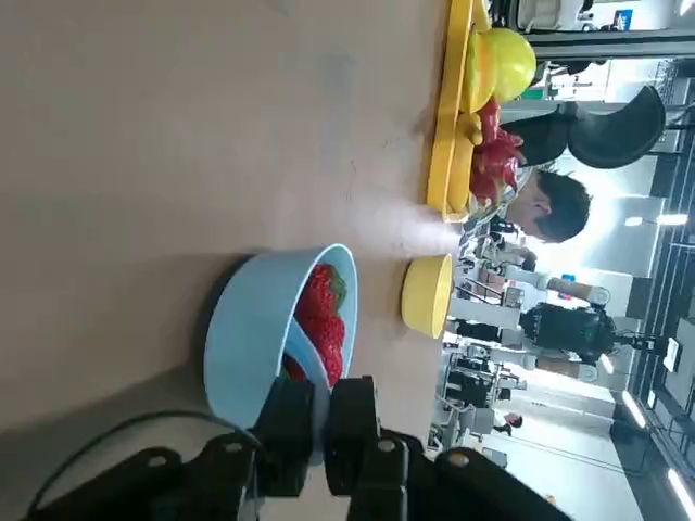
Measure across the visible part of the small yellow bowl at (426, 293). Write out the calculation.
Real size ≈ 9.9 cm
Opposite edges: (420, 331), (431, 257)
Size in the image = √((431 - 420)² + (331 - 257)²) = 75 px
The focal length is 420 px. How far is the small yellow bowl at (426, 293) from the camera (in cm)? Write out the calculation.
Depth = focal length × real size / size in the image = 420 × 9.9 / 75 = 55.4 cm
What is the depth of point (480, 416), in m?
5.741
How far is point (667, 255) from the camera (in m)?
6.213
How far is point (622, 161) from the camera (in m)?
0.958
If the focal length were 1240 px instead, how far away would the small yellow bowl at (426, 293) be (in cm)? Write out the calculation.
Depth = focal length × real size / size in the image = 1240 × 9.9 / 75 = 163.7 cm
